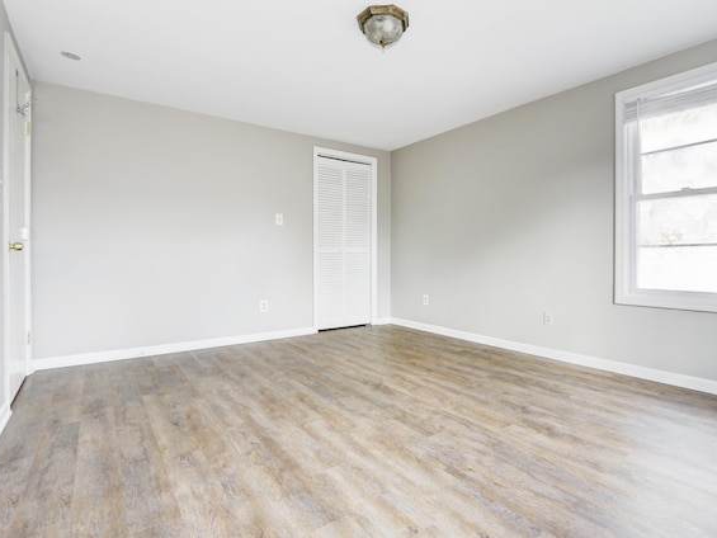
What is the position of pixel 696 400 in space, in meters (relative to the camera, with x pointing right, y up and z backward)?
(2.21, -0.86, -2.41)

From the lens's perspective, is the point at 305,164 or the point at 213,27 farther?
the point at 305,164

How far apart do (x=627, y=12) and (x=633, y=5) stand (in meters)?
0.06

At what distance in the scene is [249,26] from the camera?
8.12ft

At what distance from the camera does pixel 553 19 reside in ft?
7.63

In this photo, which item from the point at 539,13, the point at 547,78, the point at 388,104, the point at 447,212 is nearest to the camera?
the point at 539,13

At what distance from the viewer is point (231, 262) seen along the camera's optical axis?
417 centimetres

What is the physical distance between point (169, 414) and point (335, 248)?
9.78 ft

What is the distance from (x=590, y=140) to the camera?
3139mm

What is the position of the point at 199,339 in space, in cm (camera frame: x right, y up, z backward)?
(-162, -73, -398)

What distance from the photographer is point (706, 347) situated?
2.54 meters

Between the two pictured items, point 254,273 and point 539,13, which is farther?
point 254,273

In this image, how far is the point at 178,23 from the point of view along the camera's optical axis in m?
2.46

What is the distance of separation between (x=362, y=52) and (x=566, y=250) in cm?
238

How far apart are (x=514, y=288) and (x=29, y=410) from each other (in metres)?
3.90

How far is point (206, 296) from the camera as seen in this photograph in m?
4.02

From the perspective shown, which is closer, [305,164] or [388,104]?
[388,104]

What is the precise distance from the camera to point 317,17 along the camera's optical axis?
2374 millimetres

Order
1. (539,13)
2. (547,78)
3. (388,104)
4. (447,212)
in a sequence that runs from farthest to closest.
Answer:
(447,212), (388,104), (547,78), (539,13)

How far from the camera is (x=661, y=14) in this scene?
2241 millimetres

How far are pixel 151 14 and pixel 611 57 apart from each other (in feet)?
10.3

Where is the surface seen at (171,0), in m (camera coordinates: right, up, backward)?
(-1.07, 1.54, -2.24)

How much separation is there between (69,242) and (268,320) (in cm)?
196
